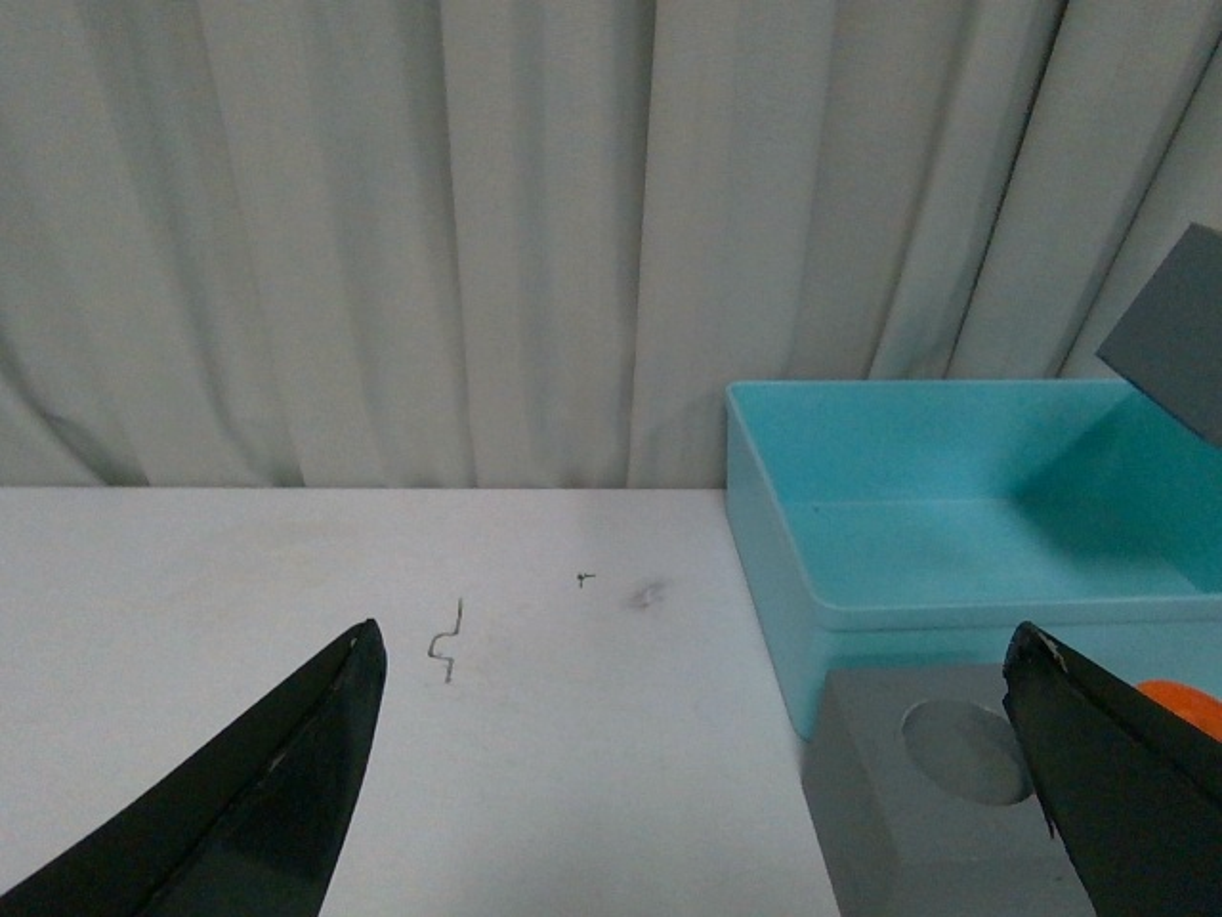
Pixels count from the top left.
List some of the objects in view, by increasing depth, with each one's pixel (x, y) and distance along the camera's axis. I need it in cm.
1. white curtain: [527, 243], 48.1 cm
2. teal plastic bin: [871, 522], 56.7 cm

